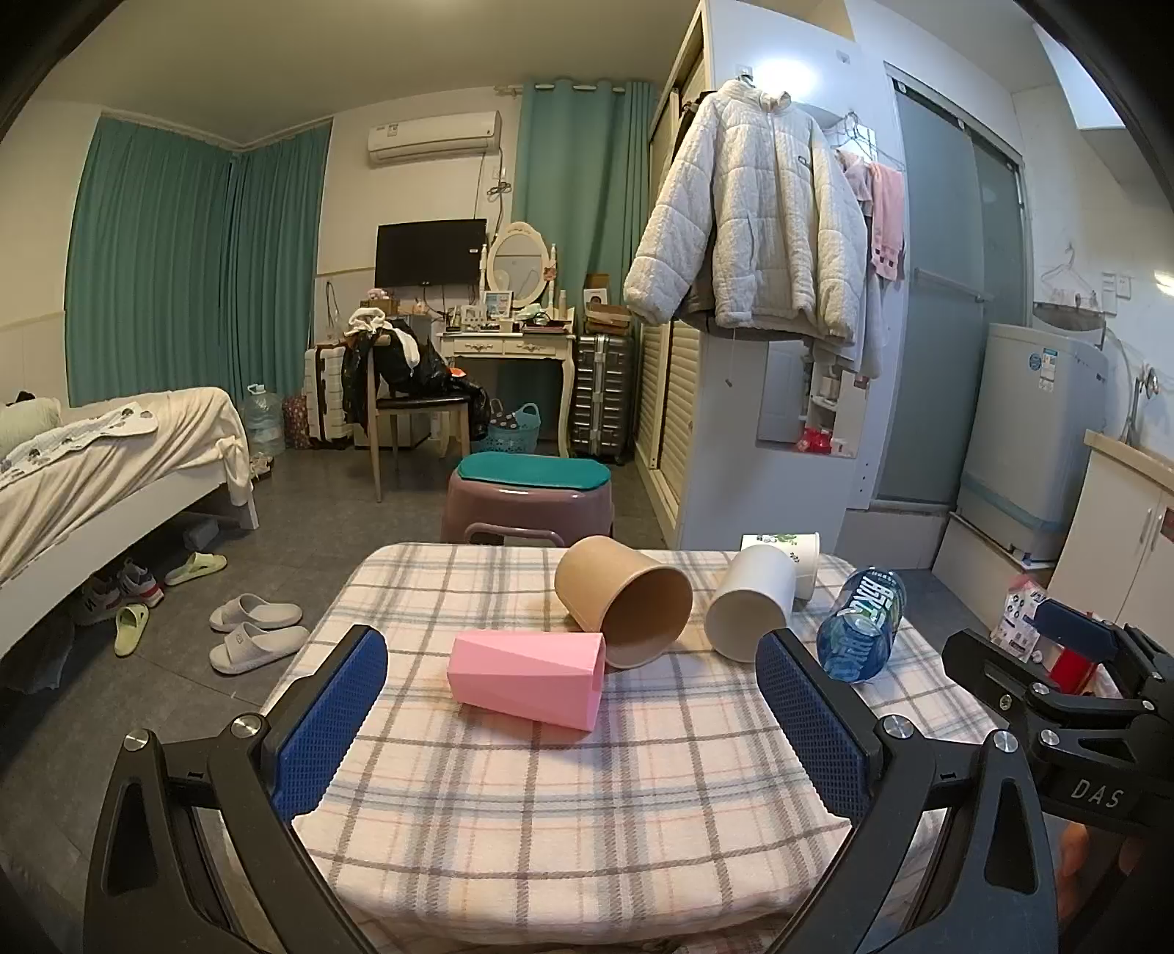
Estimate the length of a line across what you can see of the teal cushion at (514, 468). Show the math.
Physical size ≈ 30.8 cm
Edge pixels: (460, 465), (609, 476)
Apparent size = √((609 − 460)² + (476 − 465)²) = 149 px
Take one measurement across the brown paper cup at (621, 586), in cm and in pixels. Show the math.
Physical size ≈ 11.4 cm
Edge pixels: (585, 538), (667, 647)
Apparent size = √((667 − 585)² + (647 − 538)²) = 136 px
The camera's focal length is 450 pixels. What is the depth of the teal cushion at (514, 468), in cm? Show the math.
Depth = focal length × physical size ÷ apparent size = 450 × 30.8 ÷ 149 = 93.0 cm
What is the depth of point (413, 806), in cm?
20.7
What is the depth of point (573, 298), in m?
2.546
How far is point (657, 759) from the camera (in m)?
0.253
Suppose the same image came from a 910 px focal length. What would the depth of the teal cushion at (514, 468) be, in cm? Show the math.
Depth = focal length × physical size ÷ apparent size = 910 × 30.8 ÷ 149 = 188.1 cm
